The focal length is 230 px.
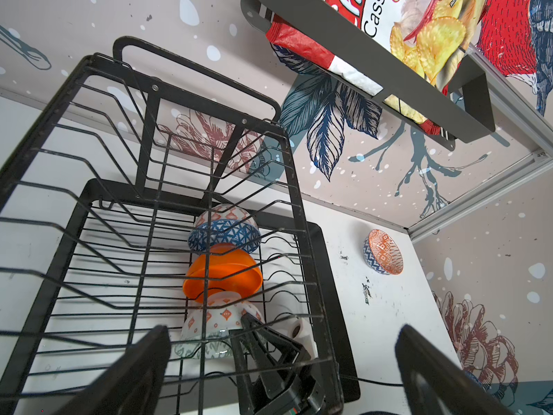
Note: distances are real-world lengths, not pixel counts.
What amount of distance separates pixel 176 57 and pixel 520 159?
2.788ft

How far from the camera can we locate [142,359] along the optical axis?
0.08 metres

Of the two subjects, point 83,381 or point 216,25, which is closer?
point 83,381

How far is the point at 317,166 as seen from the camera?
2.033 ft

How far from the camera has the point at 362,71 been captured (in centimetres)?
27.7

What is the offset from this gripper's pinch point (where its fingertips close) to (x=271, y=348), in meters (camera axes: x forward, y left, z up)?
(0.189, 0.007, -0.110)

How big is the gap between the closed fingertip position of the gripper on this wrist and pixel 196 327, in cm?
20.7

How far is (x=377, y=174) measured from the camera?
65.1cm

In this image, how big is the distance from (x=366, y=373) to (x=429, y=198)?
21.03 inches

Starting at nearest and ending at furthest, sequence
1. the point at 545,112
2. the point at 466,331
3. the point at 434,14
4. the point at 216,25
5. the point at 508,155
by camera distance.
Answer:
1. the point at 434,14
2. the point at 216,25
3. the point at 545,112
4. the point at 508,155
5. the point at 466,331

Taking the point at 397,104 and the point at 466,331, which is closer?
the point at 397,104

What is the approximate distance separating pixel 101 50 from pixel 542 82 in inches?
32.86

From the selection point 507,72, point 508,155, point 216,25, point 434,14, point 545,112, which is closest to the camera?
point 434,14

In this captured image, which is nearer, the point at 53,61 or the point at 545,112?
the point at 53,61

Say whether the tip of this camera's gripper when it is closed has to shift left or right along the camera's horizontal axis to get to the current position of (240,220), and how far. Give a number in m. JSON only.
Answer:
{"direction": "left", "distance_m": 0.055}

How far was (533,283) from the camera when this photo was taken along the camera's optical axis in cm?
56.0

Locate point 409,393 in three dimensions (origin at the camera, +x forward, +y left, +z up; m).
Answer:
(0.086, -0.049, -0.063)

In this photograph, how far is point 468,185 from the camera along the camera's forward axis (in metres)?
0.69

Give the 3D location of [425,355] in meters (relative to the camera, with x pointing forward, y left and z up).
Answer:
(0.075, -0.048, -0.045)

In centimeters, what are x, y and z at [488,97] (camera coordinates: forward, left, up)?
(37.0, -34.7, 16.9)

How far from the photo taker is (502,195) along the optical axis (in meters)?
0.65

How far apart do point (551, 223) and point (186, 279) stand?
32.49 inches

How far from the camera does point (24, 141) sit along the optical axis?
0.15 m

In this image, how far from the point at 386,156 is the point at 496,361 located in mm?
565

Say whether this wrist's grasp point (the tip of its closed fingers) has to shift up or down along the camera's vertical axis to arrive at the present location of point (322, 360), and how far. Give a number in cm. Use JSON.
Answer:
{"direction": "down", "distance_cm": 5.1}

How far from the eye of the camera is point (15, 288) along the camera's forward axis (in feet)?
0.95

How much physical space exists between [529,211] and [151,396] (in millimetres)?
868
